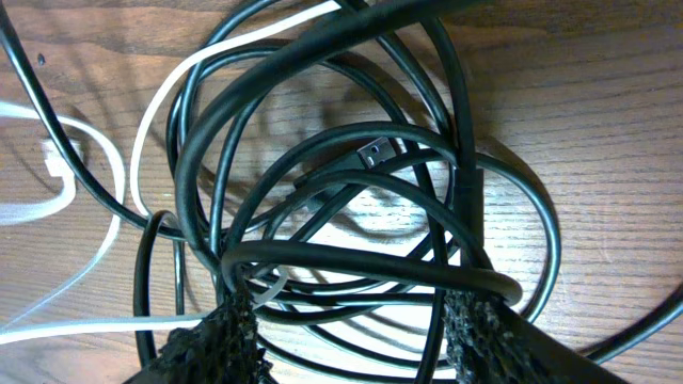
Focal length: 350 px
Estimate the camera's range to pixel (283, 17).
[A] 12.1 cm
[B] 19.7 cm
[C] 7.4 cm
[D] 4.6 cm
Answer:
[A]
Estimate the extra distance from the camera to pixel (538, 79) compared with pixel (215, 324).
[A] 3.2 cm
[B] 5.4 cm
Answer:
[A]
How much distance separates the camera from pixel (121, 272)?
[A] 184.1 cm
[B] 43.3 cm
[C] 89.3 cm
[D] 21.0 cm
Answer:
[D]
At what distance from the camera does pixel (329, 217) appear?
[A] 7.1 cm
[B] 23.6 cm
[C] 42.9 cm
[D] 13.0 cm
Answer:
[D]
Depth of pixel (209, 86) from the viewer?
[A] 8.9 cm
[B] 14.0 cm
Answer:
[B]
Distance from camera to pixel (348, 128): does it exceed 6.3 cm?
[A] No
[B] Yes
Answer:
[B]
Measure pixel (538, 79) to pixel (209, 86), straight line.
[A] 4.5 cm
[B] 2.8 cm
[C] 12.0 cm
[D] 7.3 cm
Answer:
[C]
